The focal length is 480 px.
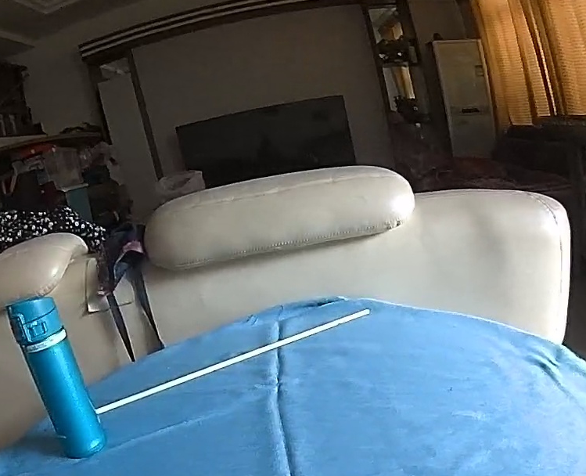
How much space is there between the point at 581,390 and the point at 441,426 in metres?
0.208

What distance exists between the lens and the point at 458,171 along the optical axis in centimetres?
396.3

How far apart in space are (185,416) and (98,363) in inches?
17.03

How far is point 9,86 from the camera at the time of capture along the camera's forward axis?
4240mm

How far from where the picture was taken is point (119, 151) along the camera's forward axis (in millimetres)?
4718

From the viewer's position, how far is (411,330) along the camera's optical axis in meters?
0.772

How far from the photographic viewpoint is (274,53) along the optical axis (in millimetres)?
4688

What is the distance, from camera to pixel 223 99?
4.724m

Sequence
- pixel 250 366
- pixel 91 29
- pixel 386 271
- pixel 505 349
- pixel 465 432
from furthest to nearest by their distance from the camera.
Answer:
pixel 91 29 → pixel 386 271 → pixel 250 366 → pixel 505 349 → pixel 465 432

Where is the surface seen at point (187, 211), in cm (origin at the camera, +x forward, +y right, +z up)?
(91.9, -20.1, 5.4)

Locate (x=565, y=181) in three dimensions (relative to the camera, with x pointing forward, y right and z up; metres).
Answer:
(2.590, 1.639, 0.447)

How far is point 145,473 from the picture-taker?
1.626ft

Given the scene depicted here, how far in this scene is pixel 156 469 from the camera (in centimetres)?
50.0

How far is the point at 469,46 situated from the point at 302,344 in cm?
443.7

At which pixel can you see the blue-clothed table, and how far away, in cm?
[456, 446], 46.6 cm

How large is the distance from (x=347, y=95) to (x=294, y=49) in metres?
0.705

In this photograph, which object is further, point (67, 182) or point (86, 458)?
point (67, 182)
